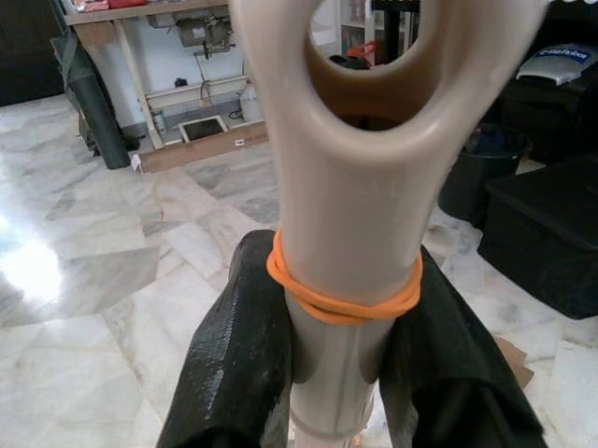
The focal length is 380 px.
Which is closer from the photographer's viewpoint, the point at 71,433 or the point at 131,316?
the point at 71,433

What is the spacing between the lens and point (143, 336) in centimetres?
105.2

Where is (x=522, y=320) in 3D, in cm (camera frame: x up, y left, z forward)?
(-24.7, -56.2, 96.2)

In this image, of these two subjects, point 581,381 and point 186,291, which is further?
point 186,291

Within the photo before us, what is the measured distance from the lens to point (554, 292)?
3.133 ft

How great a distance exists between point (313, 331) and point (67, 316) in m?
1.311

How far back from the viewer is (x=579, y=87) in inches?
41.92

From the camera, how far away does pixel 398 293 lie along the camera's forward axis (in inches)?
2.43

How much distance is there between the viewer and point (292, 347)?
70 mm

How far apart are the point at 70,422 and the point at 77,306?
0.390 m

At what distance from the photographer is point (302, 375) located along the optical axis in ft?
0.251

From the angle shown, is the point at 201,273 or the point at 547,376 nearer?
the point at 547,376

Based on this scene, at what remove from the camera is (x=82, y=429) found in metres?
0.859

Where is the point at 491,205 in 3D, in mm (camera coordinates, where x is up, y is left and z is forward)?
(49, -530, 1057)

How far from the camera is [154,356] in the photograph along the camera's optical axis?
3.271 feet

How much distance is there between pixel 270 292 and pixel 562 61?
1.399 m

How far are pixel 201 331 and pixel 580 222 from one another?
1.041 metres

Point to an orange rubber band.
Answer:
(351, 309)
